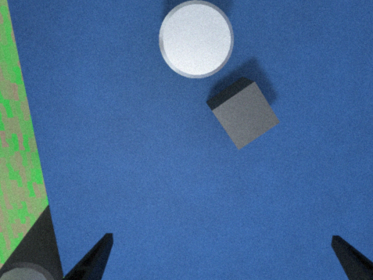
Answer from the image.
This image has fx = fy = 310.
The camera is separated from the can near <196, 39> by 29.9 cm.
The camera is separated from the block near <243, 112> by 37.4 cm.
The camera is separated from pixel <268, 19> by 40.2 cm.
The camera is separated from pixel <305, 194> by 48.1 cm.
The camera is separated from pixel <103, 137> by 43.5 cm.
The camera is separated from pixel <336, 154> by 46.5 cm.
